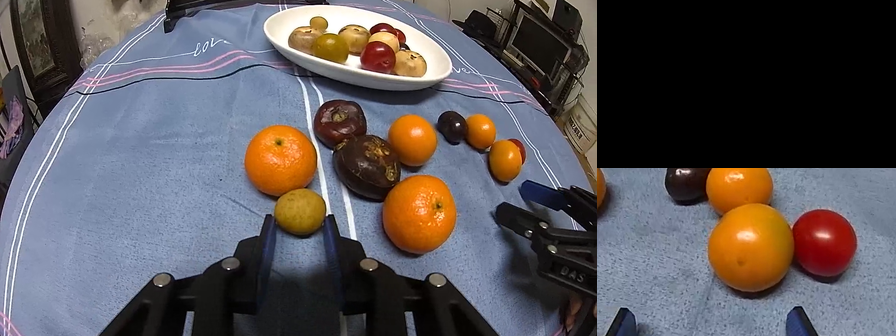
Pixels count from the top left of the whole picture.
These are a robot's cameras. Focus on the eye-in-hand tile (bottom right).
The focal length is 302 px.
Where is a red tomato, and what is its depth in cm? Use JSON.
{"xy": [824, 241], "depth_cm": 12.7}
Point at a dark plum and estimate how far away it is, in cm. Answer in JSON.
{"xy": [688, 181], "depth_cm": 16.7}
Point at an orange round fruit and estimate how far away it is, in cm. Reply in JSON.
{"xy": [750, 247], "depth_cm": 11.9}
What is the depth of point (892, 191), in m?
0.171
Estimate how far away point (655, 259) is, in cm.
15.3
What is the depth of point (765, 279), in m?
0.123
